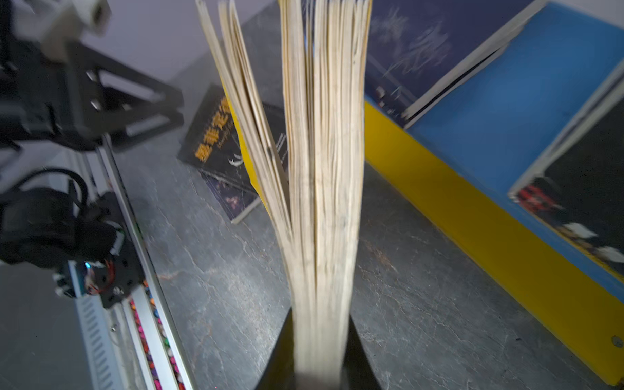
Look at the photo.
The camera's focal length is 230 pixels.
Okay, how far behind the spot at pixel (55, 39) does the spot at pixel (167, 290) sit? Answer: 18.1 centimeters
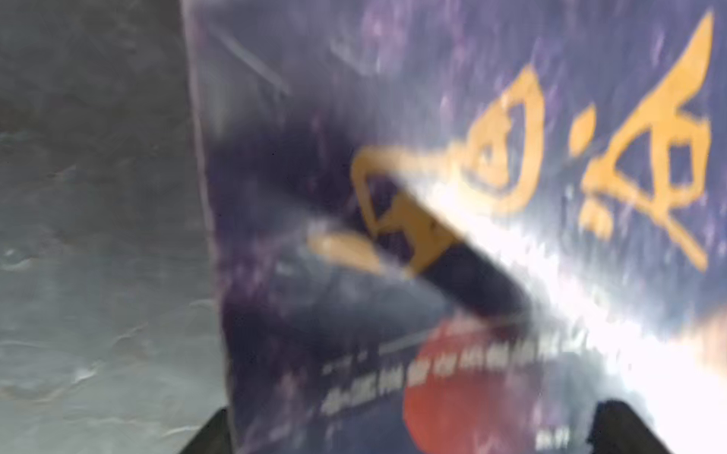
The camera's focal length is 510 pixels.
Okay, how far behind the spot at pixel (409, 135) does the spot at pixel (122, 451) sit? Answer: 8.6 centimeters
